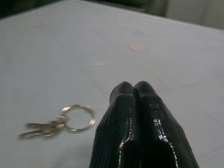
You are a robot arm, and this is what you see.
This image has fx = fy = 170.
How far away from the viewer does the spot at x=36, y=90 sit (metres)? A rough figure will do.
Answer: The camera is 0.24 metres from the spot at x=36, y=90.
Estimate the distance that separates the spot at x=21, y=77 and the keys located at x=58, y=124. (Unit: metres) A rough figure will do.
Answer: Somewhere around 0.12 metres.
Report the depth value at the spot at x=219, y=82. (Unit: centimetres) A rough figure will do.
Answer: 32 centimetres or so.
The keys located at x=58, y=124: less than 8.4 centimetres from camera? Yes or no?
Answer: No
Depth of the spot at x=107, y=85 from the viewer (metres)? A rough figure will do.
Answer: It's roughly 0.27 metres from the lens.
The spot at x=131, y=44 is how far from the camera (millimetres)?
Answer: Looks like 415 millimetres.
